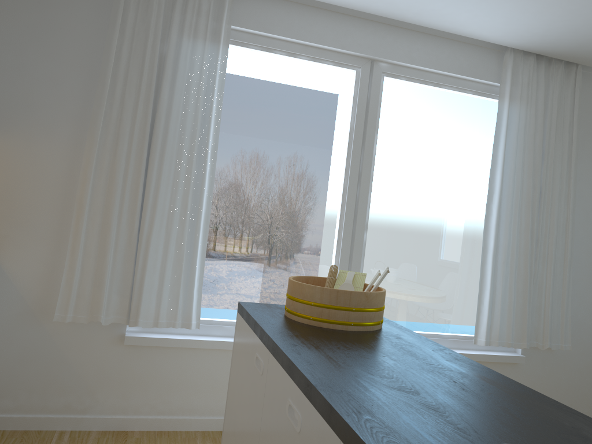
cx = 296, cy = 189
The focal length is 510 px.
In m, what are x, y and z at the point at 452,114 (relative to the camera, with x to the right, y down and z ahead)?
(1.13, -0.55, 3.69)

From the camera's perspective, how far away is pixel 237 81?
3.27 metres

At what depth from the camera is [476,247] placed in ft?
12.2

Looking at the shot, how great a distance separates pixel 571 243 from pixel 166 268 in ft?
9.41

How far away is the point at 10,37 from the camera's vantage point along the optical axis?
9.31 feet

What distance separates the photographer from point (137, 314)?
9.32ft

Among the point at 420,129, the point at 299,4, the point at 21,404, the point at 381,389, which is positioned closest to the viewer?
the point at 381,389

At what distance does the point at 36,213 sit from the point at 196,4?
1513 millimetres

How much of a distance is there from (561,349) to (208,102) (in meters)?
3.01

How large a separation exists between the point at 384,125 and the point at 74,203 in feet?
6.70

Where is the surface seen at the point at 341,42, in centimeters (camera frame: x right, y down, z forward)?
(30, -97, 337)

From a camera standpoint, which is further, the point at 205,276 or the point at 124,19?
the point at 205,276

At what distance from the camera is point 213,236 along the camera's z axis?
3.20 metres

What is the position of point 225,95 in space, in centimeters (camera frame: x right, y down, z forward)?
(-45, -60, 325)

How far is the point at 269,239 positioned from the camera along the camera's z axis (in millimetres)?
3300

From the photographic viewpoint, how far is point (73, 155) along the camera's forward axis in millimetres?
2908

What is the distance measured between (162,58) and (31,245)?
4.25 ft

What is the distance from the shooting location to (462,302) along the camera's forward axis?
3673 mm

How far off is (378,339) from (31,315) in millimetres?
2080

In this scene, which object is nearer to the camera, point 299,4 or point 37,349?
point 37,349

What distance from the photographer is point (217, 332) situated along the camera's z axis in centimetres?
316

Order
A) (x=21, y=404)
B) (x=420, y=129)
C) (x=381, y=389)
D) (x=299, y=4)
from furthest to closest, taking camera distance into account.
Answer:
1. (x=420, y=129)
2. (x=299, y=4)
3. (x=21, y=404)
4. (x=381, y=389)

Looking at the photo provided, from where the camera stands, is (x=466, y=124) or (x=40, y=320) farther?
(x=466, y=124)
